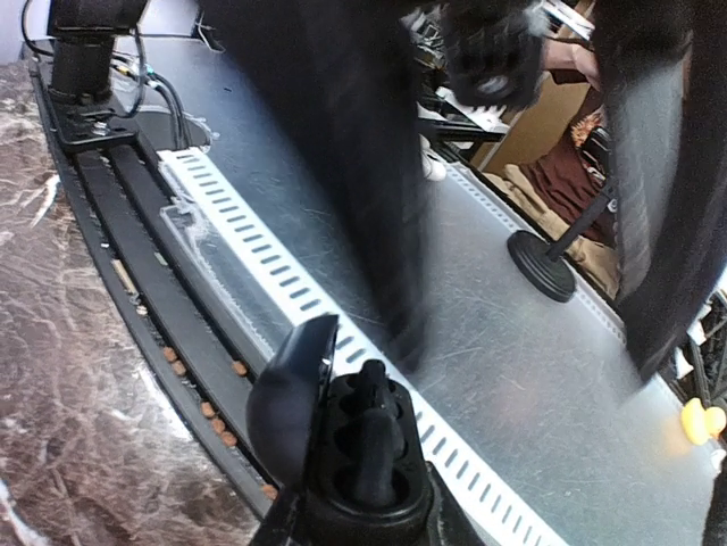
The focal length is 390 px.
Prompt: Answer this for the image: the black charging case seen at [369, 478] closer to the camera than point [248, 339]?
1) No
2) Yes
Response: 2)

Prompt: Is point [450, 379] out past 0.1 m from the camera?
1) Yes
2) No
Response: 1)

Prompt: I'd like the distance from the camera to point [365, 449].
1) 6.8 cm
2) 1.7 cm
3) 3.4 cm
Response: 1)

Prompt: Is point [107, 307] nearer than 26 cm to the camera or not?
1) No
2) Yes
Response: 2)

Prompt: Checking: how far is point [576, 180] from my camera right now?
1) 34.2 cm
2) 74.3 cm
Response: 2)

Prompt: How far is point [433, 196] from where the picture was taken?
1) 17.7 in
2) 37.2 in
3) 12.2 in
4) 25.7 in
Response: 1)

